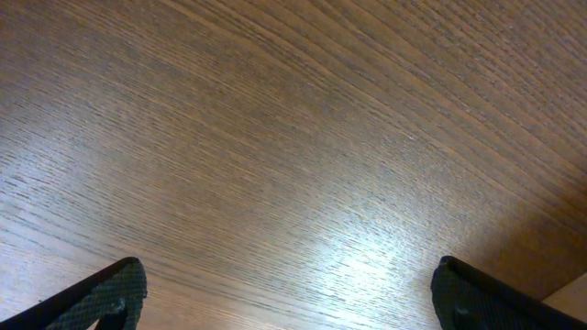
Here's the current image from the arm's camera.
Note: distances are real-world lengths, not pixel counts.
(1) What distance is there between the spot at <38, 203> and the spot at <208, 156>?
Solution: My estimate is 0.107 metres.
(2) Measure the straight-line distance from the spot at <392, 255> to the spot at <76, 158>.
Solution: approx 0.202 metres
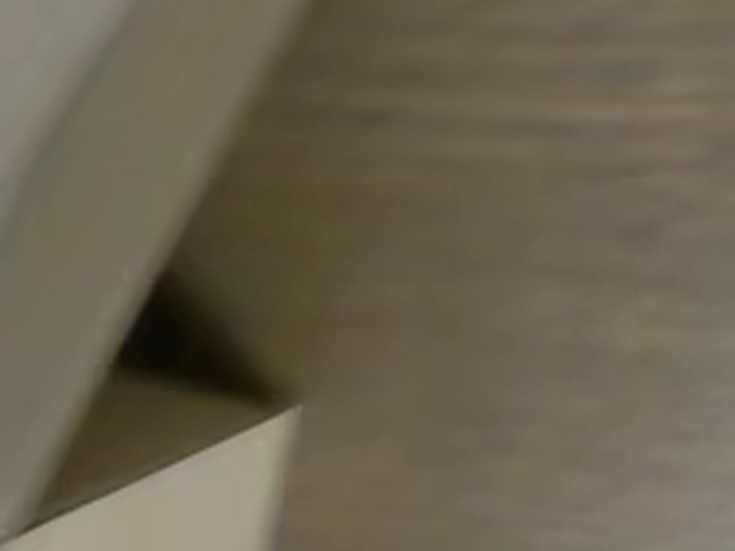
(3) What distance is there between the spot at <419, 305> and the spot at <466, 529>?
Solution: My estimate is 0.046 metres.
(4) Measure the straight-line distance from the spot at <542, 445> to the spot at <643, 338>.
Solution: approx 0.029 metres
